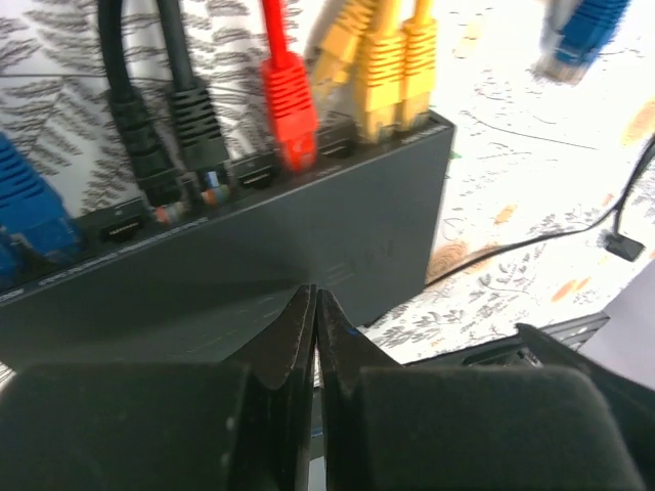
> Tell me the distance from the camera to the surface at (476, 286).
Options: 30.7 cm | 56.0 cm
30.7 cm
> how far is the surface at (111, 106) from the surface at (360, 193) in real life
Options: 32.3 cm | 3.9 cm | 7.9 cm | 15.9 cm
7.9 cm
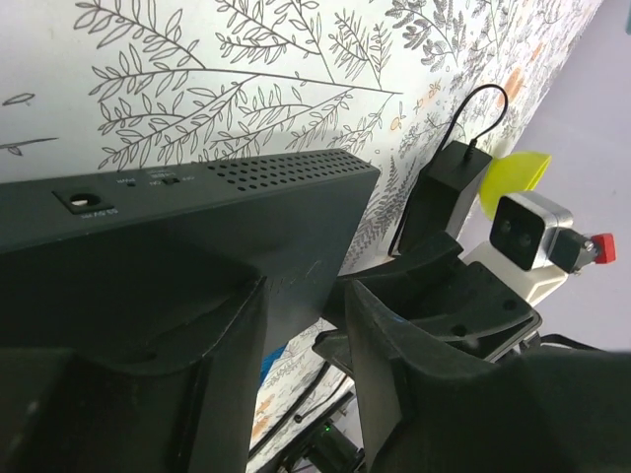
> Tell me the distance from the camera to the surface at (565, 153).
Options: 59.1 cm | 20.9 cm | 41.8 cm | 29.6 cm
59.1 cm
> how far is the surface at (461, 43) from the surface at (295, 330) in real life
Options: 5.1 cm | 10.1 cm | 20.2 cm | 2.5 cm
20.2 cm
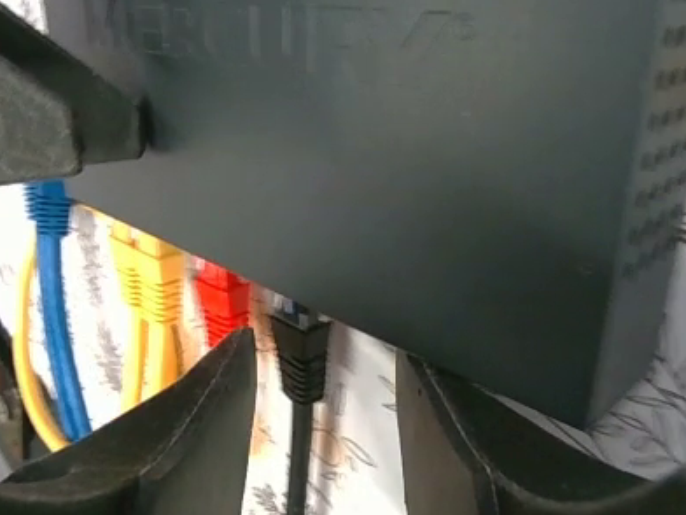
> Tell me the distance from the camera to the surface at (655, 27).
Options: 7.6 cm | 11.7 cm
7.6 cm
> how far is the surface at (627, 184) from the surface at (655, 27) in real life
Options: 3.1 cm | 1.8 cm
1.8 cm
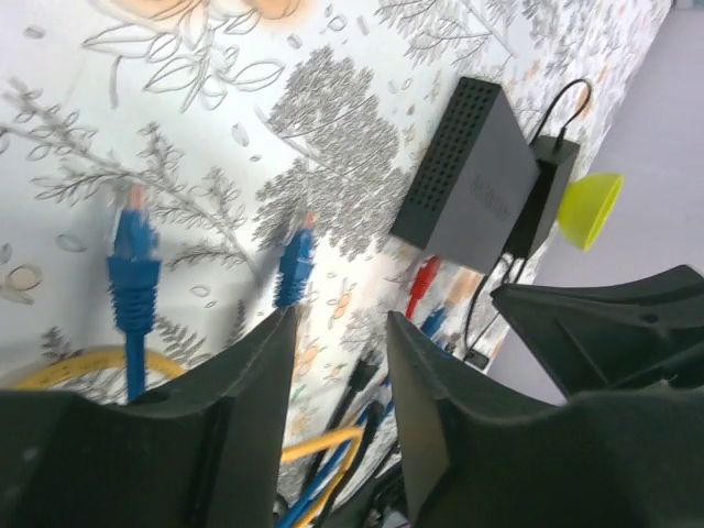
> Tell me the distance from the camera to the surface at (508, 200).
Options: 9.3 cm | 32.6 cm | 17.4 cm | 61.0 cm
32.6 cm
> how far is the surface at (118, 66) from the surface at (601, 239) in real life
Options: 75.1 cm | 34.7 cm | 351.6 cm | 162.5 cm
75.1 cm
